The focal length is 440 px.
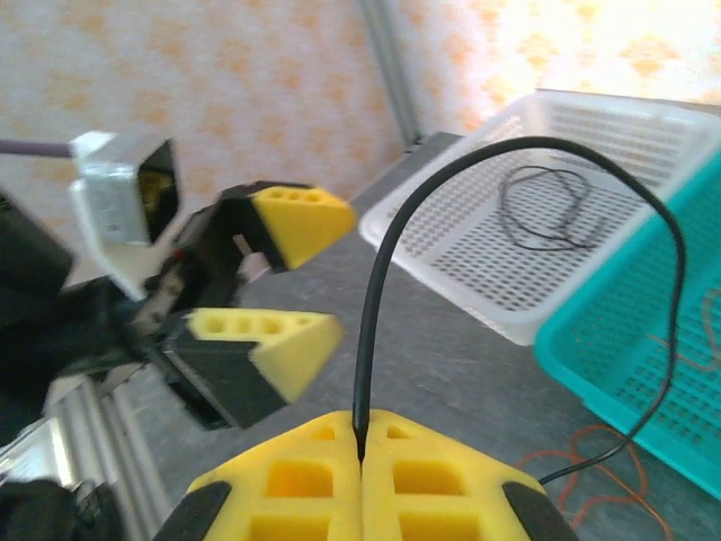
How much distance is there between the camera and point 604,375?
41.0cm

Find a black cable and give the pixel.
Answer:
(372, 317)

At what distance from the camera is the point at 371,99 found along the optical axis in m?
0.823

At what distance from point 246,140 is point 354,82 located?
22.9cm

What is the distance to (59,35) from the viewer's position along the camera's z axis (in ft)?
1.687

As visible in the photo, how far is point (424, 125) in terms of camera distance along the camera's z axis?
87.6cm

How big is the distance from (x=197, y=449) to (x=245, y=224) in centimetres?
36.6

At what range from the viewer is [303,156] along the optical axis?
780 mm

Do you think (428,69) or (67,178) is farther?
(428,69)

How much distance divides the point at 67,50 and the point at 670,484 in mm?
761

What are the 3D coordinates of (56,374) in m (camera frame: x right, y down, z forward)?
(-0.186, 0.065, 0.264)

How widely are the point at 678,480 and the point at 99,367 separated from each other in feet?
1.409

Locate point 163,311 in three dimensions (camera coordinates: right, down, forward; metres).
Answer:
(-0.101, 0.022, 0.219)

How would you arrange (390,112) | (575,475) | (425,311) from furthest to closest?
(390,112) → (425,311) → (575,475)

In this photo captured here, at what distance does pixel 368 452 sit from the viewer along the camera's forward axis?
7.2 centimetres

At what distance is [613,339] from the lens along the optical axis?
0.408 m

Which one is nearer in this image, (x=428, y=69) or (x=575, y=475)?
(x=575, y=475)

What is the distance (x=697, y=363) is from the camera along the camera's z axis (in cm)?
39.6
